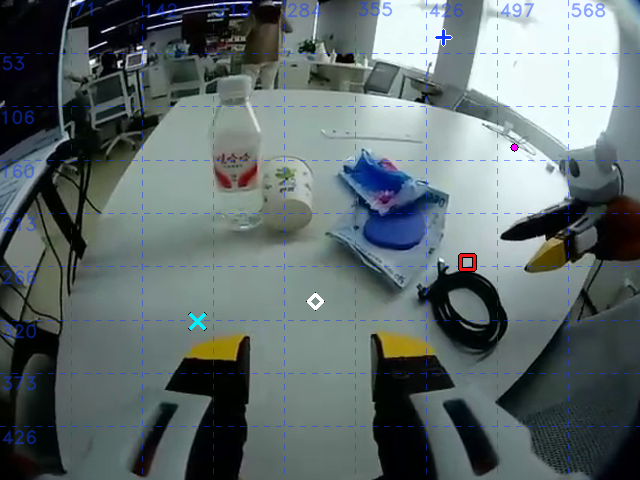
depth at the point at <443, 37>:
80.7 in
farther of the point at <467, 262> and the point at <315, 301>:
the point at <467, 262>
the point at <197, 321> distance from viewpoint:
7.8 in
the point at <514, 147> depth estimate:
36.9 in
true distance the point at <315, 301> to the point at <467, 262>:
8.5 in
